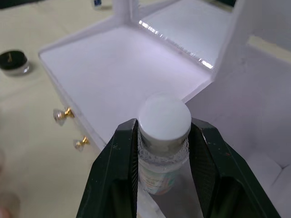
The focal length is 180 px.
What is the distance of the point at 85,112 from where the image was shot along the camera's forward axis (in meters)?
0.15

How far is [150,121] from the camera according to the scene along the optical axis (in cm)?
7.9

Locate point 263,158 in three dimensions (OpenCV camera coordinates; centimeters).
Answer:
(15.5, 6.9, 23.4)

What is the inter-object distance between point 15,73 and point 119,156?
0.39 m

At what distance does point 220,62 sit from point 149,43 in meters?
0.10

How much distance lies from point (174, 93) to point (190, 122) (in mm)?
84

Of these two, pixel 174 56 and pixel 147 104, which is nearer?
pixel 147 104

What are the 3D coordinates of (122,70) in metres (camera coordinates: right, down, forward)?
(-0.023, -0.036, 0.184)

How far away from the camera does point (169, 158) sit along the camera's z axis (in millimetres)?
87

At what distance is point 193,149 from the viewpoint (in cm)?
8.4

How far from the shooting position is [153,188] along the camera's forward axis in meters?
0.12

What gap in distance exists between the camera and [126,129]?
0.08 m

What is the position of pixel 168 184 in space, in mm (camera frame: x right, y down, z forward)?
(16, 51, 118)

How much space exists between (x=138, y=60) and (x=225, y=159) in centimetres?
15.2

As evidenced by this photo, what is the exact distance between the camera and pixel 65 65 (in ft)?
0.62

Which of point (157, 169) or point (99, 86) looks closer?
point (157, 169)

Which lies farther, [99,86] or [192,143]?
[99,86]

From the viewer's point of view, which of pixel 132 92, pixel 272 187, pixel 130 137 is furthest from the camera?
pixel 272 187

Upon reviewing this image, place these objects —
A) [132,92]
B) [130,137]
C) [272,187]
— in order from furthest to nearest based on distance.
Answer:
[272,187] → [132,92] → [130,137]

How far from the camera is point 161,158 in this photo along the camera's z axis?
0.09 metres

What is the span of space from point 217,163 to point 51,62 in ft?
0.63

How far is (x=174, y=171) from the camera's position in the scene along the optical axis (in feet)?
0.31

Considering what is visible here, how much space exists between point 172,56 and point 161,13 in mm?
93
